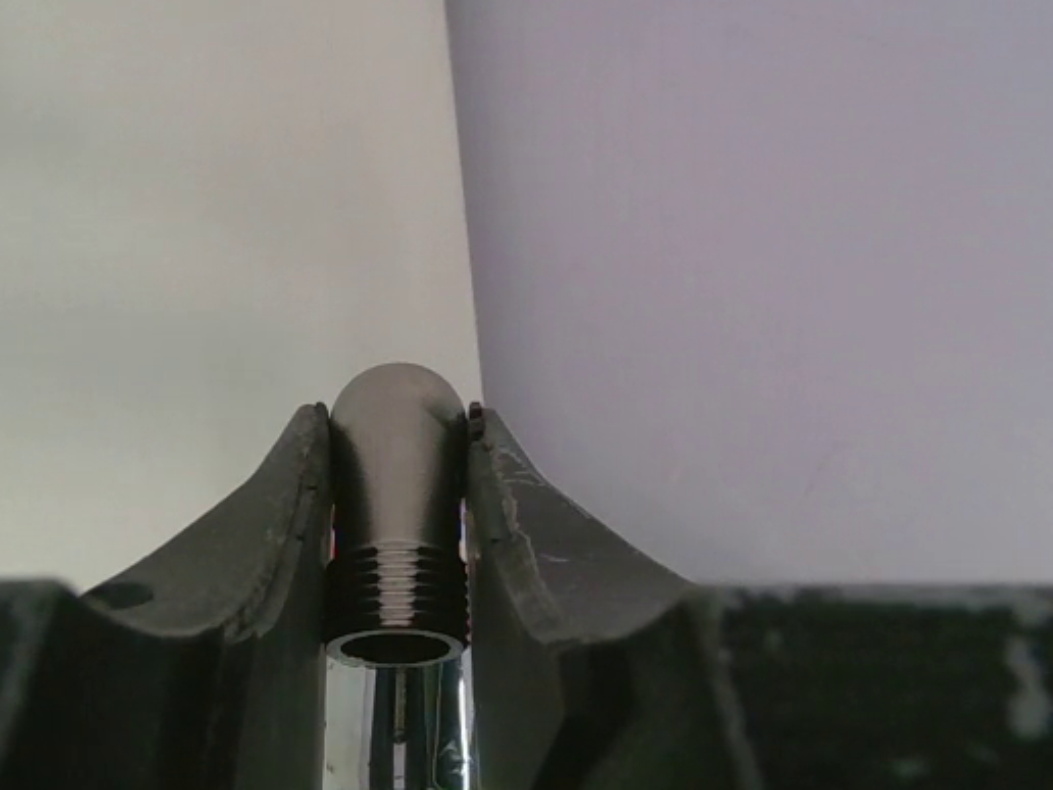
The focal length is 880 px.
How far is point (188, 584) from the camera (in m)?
0.076
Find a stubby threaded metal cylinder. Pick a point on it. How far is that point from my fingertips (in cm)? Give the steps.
Where the fingertips would meet: pixel (403, 428), depth ≈ 14.9 cm
Stubby threaded metal cylinder: pixel (398, 423), depth ≈ 13.1 cm
Ahead = object depth − fingertip depth = 13.1 − 14.9 = -1.8 cm
Right of the fingertips ≈ -0.1 cm
Down from the fingertips ≈ -0.3 cm
Total distance = √(ahead² + right² + down²) = √((-1.8)² + (-0.1)² + (-0.3)²) = 1.8 cm
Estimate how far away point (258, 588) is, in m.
0.077
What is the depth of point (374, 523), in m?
0.122
